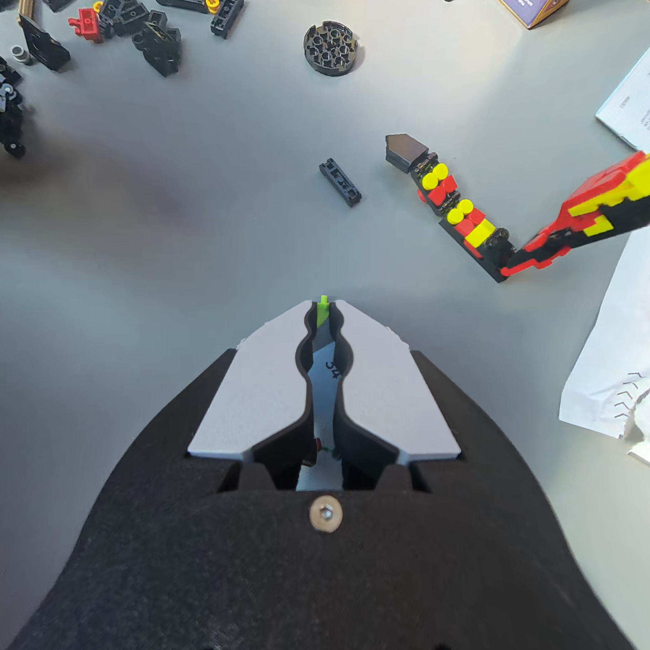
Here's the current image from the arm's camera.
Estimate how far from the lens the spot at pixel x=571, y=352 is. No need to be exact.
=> Roughly 6 in
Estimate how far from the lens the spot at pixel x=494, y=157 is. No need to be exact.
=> Roughly 6 in
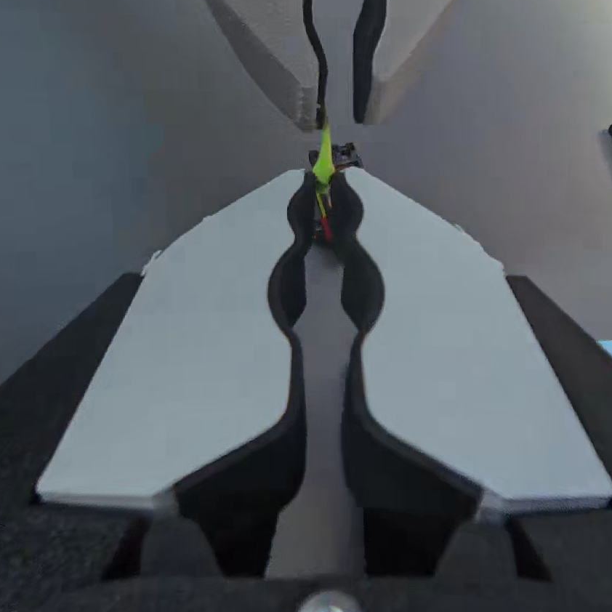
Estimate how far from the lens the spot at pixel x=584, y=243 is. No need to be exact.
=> Roughly 9 in
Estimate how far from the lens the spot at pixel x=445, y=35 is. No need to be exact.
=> Roughly 9 in
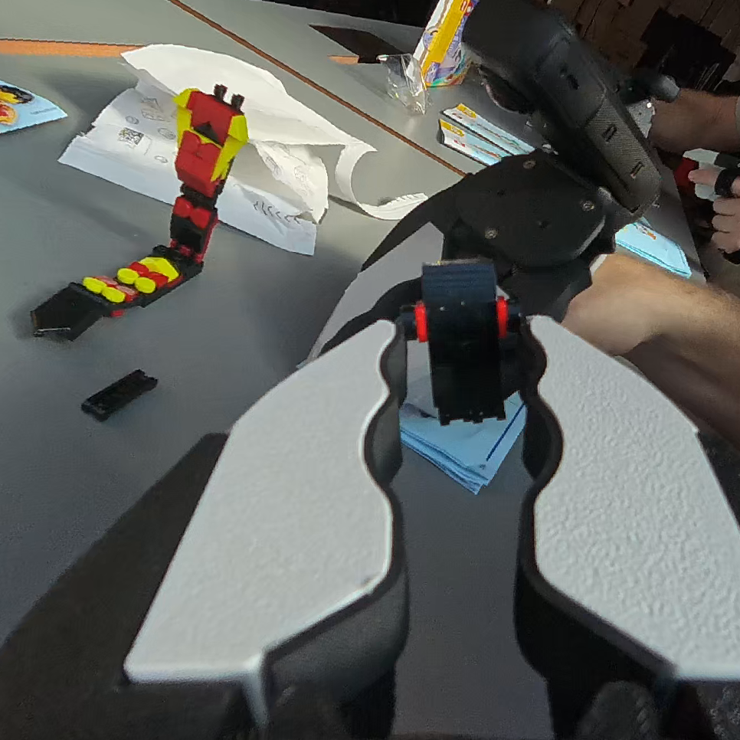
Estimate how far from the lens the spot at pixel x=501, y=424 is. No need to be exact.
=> Roughly 12 in
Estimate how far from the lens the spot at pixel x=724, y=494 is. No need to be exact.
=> Roughly 3 in
